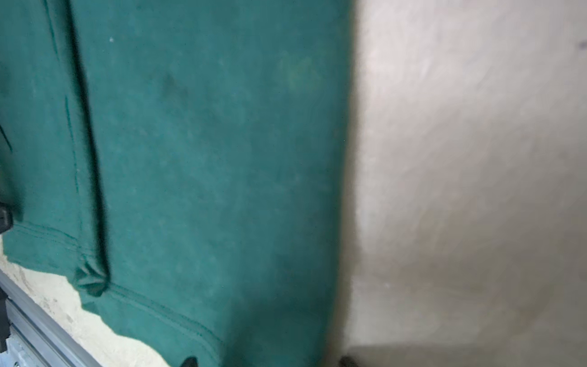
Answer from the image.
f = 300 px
The surface at (263, 111) closer than 200 mm to the lens? Answer yes or no.
yes
Tell me the distance between the surface at (78, 185) and the surface at (527, 322). (in mm)
roughly 161 mm
Can you see whether the surface at (319, 143) or the surface at (78, 185) is farther from the camera?
the surface at (78, 185)
